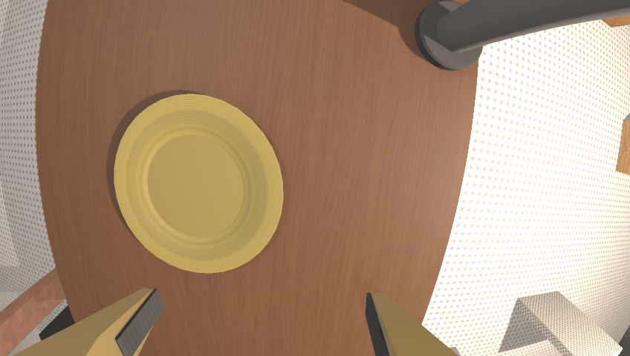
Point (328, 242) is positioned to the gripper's right.
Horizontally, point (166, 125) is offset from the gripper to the left.
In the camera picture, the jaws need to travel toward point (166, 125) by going up.
